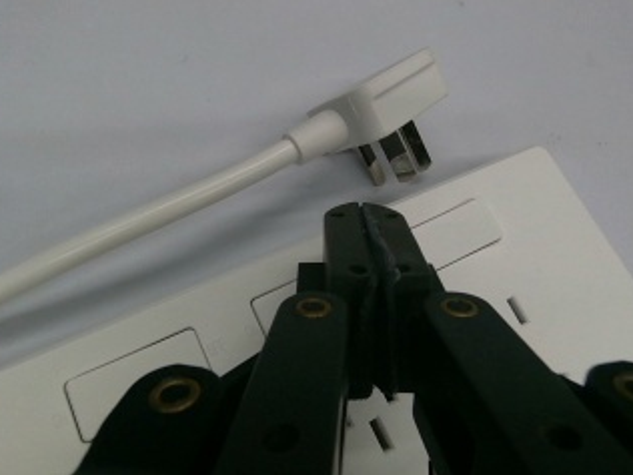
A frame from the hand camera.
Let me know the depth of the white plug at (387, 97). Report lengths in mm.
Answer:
Approx. 123mm
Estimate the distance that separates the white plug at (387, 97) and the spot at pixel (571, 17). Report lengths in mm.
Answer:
Approx. 138mm
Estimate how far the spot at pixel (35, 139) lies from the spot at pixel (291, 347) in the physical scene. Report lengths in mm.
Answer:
Approx. 123mm
